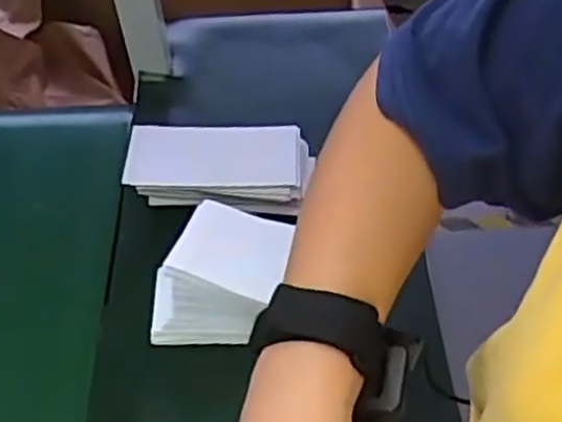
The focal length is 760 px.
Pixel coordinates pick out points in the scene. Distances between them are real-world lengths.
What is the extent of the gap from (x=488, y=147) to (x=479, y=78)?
0.030 meters

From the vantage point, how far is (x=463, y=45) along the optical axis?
328 mm

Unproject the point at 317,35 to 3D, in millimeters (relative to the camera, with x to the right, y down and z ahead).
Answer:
(42, -204, 881)

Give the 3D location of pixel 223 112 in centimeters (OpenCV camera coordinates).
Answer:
(-6.5, -11.1, 86.8)

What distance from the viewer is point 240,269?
58.1cm

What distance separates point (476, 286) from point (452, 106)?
0.996 ft

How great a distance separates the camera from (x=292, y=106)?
2.897 feet

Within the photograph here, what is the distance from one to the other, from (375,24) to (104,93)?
55.6cm

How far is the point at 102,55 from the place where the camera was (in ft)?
4.177

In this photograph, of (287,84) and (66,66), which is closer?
(287,84)

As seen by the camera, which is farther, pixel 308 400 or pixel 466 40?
pixel 466 40

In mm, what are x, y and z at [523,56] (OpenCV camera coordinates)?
(99, -63, 305)

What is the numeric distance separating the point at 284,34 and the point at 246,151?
0.202 m

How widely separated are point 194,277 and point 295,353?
0.281 m

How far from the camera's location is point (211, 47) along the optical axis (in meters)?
0.849

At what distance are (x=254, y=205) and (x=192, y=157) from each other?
0.080 meters

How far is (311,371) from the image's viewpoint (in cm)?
30.0

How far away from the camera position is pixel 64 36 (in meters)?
1.260

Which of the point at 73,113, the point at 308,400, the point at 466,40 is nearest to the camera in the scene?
the point at 308,400

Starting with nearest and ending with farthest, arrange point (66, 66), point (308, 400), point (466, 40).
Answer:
1. point (308, 400)
2. point (466, 40)
3. point (66, 66)

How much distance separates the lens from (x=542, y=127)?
0.309m

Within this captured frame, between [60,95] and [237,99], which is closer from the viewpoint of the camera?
[237,99]

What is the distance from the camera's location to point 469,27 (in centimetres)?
32.6
